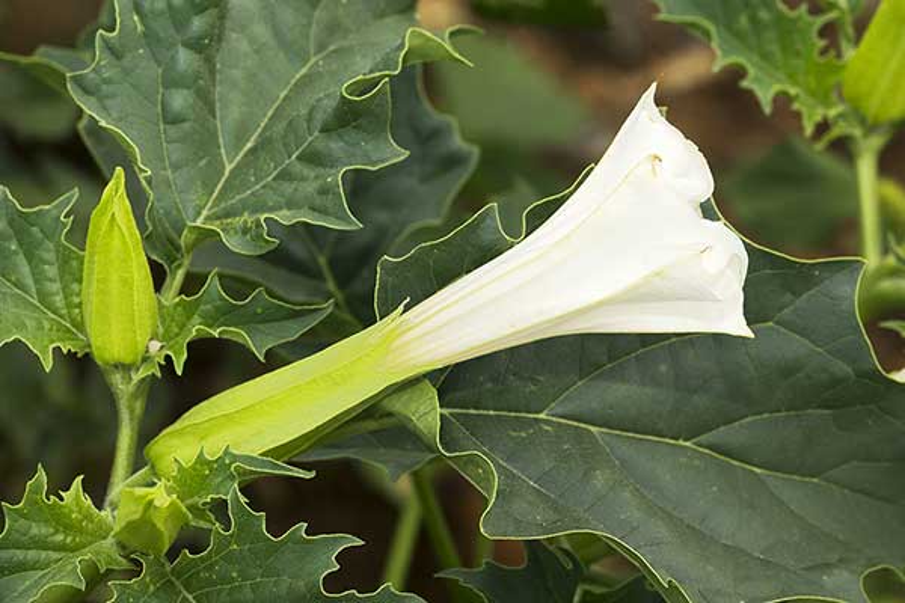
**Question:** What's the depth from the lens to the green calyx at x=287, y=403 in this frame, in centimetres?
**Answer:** Around 28.4 cm.

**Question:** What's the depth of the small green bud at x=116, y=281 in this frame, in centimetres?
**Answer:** Around 28.6 cm.

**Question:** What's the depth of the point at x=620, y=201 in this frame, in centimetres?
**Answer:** Around 27.1 cm.

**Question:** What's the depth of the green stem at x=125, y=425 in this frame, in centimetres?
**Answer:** Around 29.0 cm.

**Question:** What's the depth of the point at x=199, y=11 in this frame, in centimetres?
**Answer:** Around 31.0 cm.

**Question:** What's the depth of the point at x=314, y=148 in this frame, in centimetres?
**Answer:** Around 30.6 cm.

